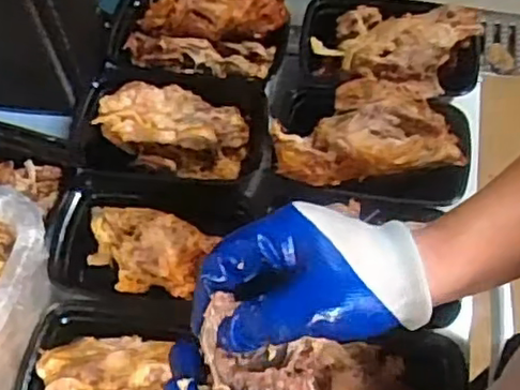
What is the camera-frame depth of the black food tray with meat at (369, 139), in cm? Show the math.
Opposite edges: (271, 130), (468, 156)
Physical size across the view ≈ 21.4 cm
Size in the image = √((468 − 271)² + (156 − 130)²) = 199 px
Focal length ≈ 660 px
Distance from the camera = focal length × physical size / size in the image = 660 × 21.4 / 199 = 71.0 cm
